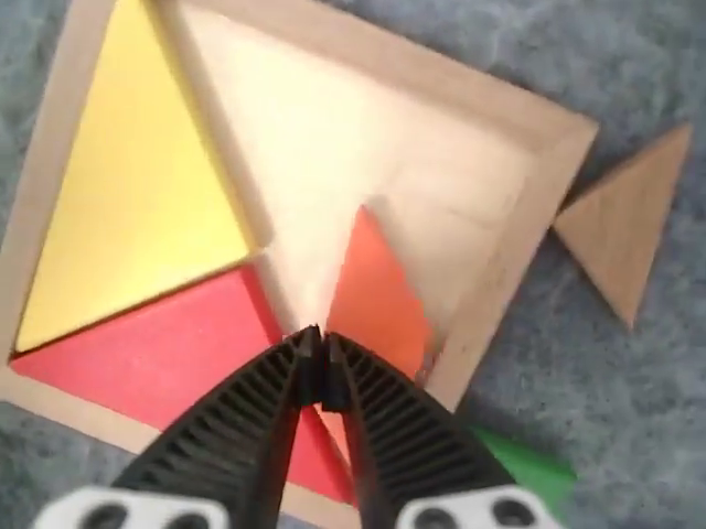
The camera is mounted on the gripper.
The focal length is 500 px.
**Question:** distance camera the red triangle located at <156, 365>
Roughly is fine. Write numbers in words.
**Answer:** thirteen centimetres

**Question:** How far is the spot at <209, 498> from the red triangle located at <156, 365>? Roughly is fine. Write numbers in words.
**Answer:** six centimetres

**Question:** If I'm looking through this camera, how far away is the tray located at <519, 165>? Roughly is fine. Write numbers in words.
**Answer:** twelve centimetres

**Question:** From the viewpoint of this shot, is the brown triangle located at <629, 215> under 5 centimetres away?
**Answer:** no

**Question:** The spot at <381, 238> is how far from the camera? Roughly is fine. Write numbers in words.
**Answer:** twelve centimetres

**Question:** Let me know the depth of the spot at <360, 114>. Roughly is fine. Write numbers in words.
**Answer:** twelve centimetres

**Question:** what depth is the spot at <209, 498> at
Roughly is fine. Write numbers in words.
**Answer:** eight centimetres

